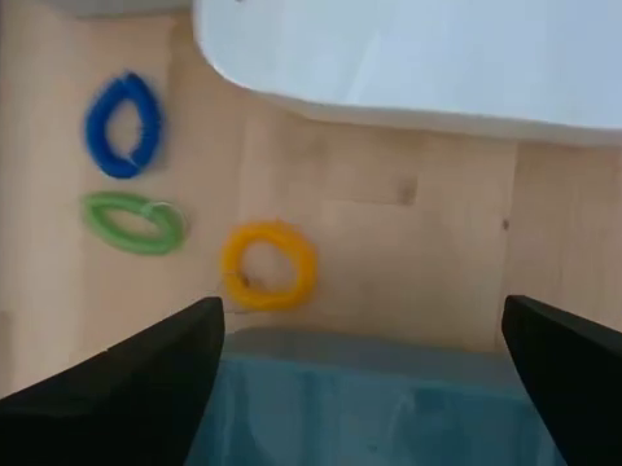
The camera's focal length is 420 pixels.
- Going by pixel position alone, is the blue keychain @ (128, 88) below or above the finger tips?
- Above.
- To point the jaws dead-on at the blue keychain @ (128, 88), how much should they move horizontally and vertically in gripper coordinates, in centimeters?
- Left: 11.4 centimeters; up: 5.4 centimeters.
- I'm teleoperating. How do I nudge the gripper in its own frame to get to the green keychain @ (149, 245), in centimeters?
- Left: 10.3 centimeters; down: 2.5 centimeters; forward: 11.3 centimeters.
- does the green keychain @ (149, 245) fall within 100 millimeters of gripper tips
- No.
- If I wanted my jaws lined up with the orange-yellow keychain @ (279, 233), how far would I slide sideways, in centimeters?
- Left: 3.2 centimeters.
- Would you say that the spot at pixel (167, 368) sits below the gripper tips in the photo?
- Yes.
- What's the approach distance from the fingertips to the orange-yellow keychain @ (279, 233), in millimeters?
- 106 millimeters.
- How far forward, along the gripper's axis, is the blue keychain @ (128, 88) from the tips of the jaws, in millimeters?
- 142 millimeters.
